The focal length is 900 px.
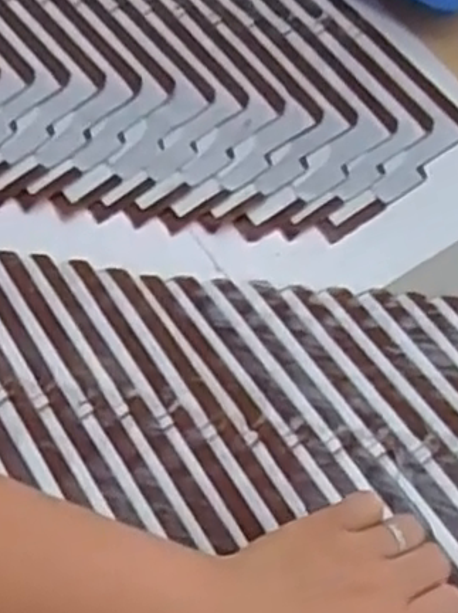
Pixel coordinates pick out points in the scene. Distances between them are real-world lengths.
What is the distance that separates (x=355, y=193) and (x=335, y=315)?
85 millimetres

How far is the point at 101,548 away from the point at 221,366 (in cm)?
18.1

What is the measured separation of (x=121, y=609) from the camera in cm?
33.3

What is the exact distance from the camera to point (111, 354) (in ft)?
1.669

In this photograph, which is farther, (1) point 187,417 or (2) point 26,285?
(2) point 26,285

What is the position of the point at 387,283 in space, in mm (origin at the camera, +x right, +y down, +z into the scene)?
(92, -14, 520)

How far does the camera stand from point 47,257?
542 millimetres

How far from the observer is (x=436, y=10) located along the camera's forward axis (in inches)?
23.26

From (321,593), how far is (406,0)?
41.5cm

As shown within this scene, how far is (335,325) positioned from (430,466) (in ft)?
0.306

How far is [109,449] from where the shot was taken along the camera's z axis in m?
0.479

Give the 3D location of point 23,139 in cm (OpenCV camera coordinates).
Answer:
(-13.2, -10.7, 57.8)

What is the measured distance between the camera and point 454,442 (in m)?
0.466

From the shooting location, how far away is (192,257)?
1.756 feet

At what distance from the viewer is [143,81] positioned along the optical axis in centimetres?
58.1

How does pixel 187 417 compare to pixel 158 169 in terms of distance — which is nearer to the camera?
pixel 187 417

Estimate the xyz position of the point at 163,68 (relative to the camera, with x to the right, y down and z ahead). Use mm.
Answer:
(-43, -156, 587)

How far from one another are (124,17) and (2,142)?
121 millimetres

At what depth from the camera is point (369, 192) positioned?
1.794 feet

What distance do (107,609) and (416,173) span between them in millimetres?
334
